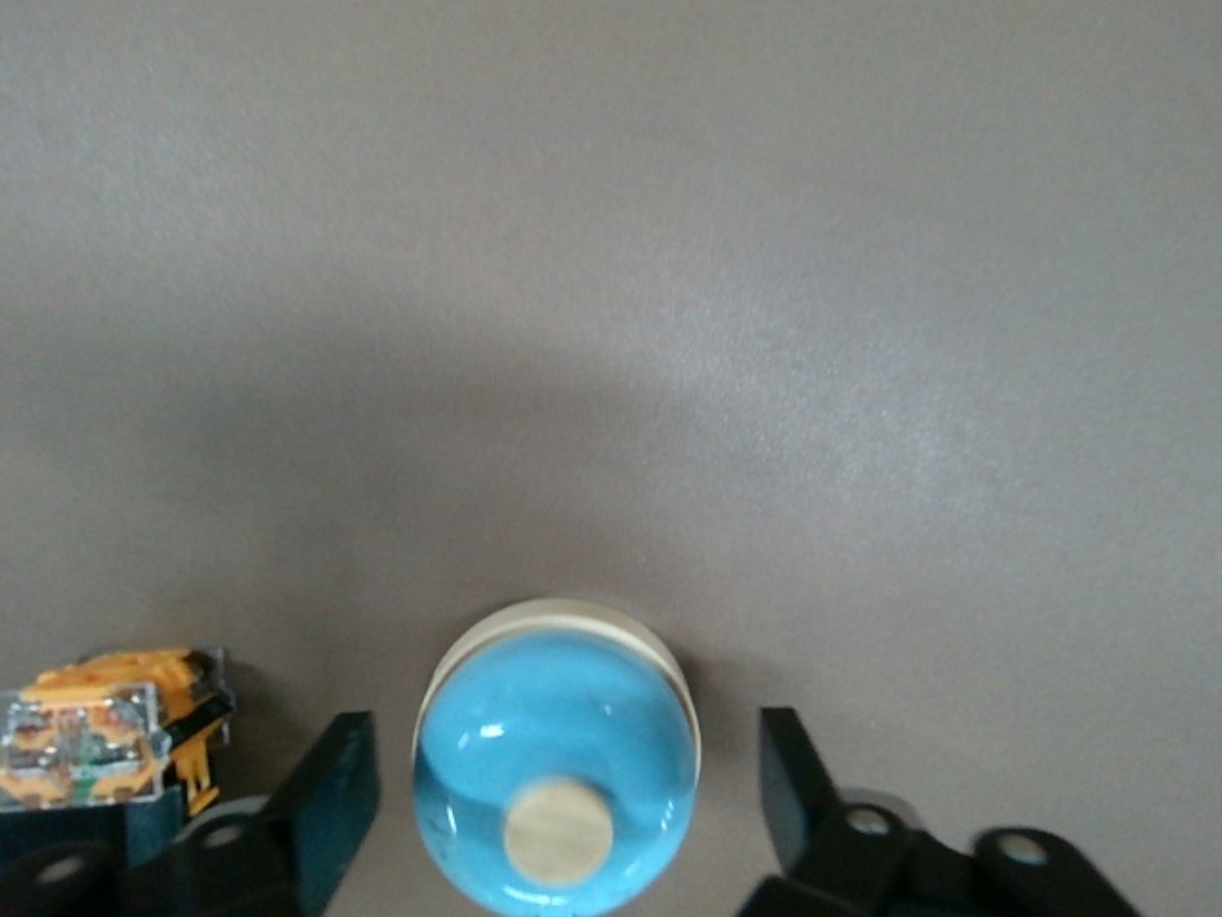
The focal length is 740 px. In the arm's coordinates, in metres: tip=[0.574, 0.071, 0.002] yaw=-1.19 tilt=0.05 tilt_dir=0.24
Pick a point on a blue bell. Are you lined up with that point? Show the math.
Blue bell: pixel (556, 774)
Going straight down, the gripper lands at: (566, 730)
Gap right in the picture ≈ -0.001 m
Gap up in the picture ≈ 0.004 m
Picture right, in the arm's axes = (cos(yaw), sin(yaw)) = (cos(-1.19), sin(-1.19)) = (0.372, -0.928)
Picture up, in the arm's axes = (-sin(yaw), cos(yaw)) = (0.928, 0.372)
Move = gap right · picture right + gap up · picture up = -0.001 · (0.372, -0.928) + 0.004 · (0.928, 0.372) = (0.003, 0.002) m
New position = tip + move = (0.574, 0.071) + (0.003, 0.002) = (0.577, 0.073) m
Length of the move = √(0.003² + 0.002²) = 0.004 m
Lined up (within 0.02 m)? 0.004 < 0.02, so yes
